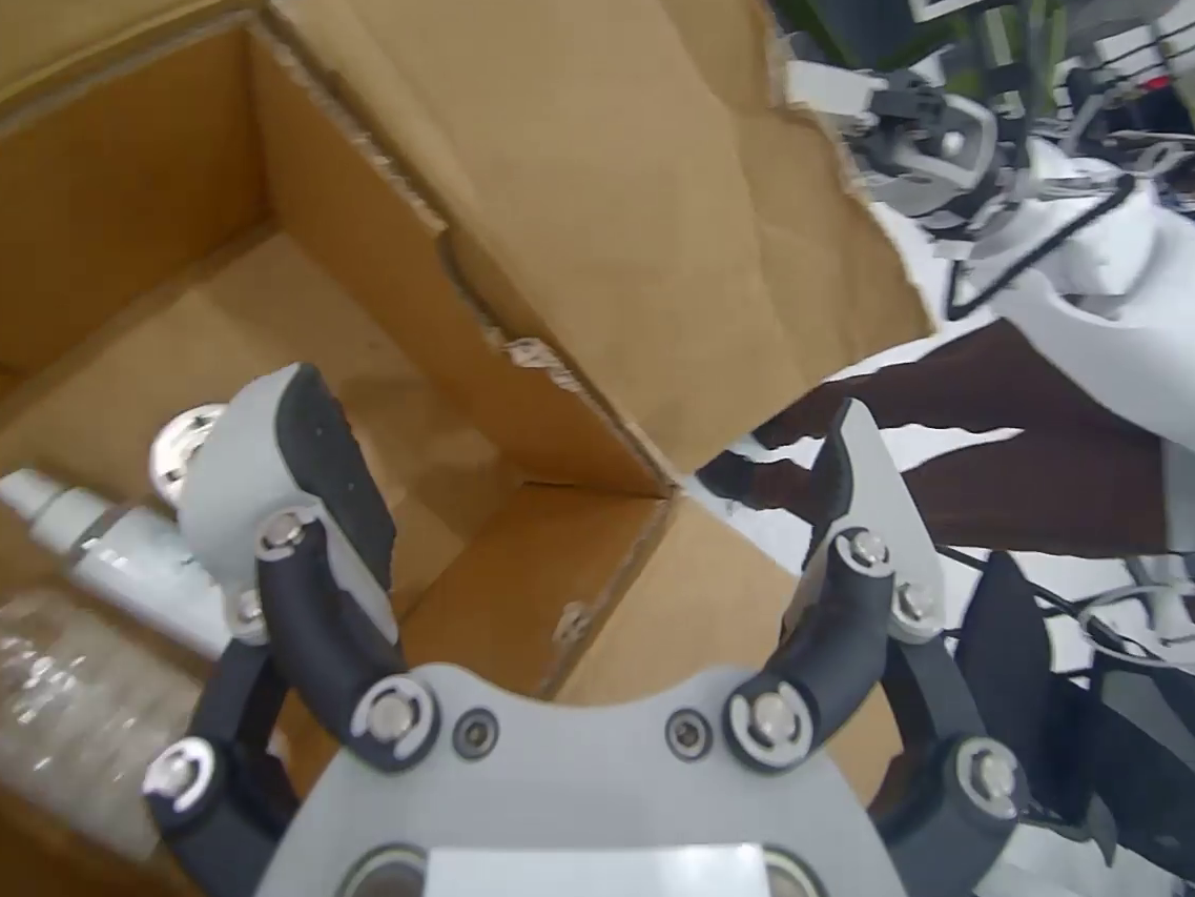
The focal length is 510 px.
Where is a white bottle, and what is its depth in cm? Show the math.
Pixel: (128, 554)
Edges: (93, 593), (142, 507)
Size in pixels = √((142 - 93)² + (593 - 507)²) = 99 px
Real size ≈ 4.0 cm
Depth = focal length × real size / size in pixels = 510 × 4.0 / 99 = 20.6 cm
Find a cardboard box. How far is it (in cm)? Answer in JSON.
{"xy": [502, 177], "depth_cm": 18.4}
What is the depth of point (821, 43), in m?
0.988
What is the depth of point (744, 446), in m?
1.330
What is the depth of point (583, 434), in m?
0.232
